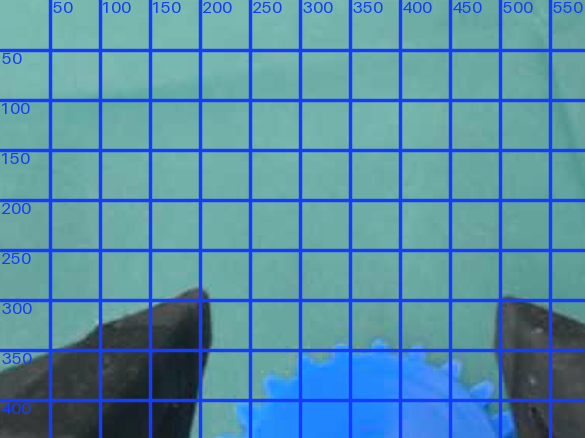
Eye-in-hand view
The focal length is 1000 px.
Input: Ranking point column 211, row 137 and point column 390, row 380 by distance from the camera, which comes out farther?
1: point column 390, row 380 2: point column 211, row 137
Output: 2
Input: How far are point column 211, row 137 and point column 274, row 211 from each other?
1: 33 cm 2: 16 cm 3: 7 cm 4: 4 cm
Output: 4
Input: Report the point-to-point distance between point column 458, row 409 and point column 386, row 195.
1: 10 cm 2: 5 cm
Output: 1
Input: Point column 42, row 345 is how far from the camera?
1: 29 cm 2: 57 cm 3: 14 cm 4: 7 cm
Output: 1
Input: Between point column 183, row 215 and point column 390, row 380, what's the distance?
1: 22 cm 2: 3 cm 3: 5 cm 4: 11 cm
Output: 4
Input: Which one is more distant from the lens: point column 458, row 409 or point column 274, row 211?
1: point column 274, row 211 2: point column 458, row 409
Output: 1
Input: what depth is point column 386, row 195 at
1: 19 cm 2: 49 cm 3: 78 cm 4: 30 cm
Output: 4
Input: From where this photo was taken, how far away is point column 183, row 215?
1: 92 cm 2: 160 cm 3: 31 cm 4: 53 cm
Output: 3
